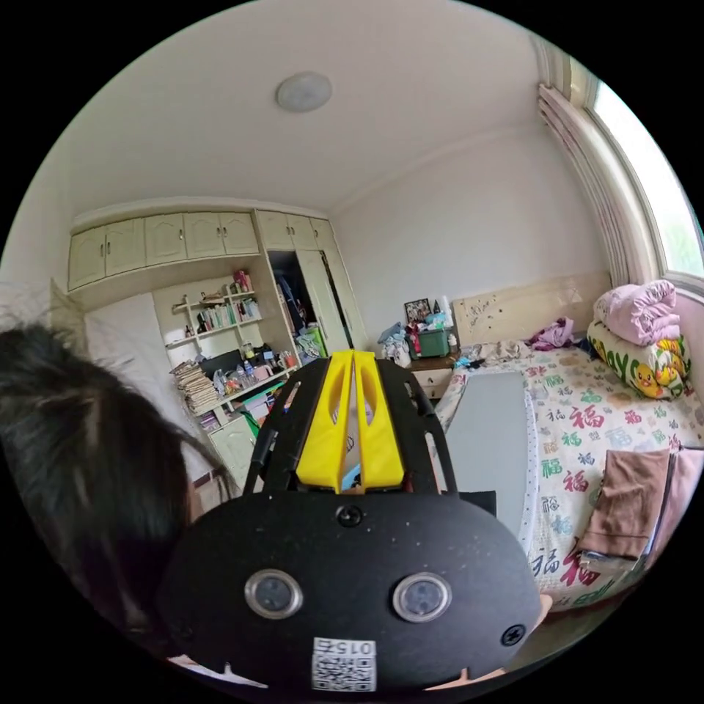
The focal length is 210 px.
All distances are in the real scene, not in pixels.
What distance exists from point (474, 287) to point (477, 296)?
0.384ft

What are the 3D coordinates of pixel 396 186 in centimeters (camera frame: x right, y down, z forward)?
(56.1, -227.0, 216.8)

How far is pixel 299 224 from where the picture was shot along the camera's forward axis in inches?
94.93

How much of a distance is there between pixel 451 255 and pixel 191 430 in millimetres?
3532

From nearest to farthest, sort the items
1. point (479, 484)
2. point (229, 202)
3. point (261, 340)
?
point (479, 484) → point (229, 202) → point (261, 340)

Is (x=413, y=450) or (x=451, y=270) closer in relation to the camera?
(x=413, y=450)

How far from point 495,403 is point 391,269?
6.950 feet

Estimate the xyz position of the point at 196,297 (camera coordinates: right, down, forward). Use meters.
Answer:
(-1.800, -0.691, 1.905)

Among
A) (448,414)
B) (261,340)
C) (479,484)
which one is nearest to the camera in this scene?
(479,484)

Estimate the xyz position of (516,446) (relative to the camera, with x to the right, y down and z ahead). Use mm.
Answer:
(746, 407, 725)

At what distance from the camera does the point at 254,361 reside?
2.162 m

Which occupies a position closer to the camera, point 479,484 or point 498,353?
point 479,484

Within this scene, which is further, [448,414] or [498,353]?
[498,353]

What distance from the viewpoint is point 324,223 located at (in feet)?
9.088

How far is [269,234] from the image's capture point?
2.065m

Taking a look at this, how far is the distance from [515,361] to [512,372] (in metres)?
0.250

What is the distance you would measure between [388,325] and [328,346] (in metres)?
0.896

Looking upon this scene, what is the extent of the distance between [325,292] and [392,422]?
2.764 metres

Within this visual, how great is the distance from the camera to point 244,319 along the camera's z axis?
226.4 centimetres

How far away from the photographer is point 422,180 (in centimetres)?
196.0

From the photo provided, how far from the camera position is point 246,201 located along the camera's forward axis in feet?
5.875

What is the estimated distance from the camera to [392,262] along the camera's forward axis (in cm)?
255.8

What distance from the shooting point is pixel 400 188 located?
2.151 meters
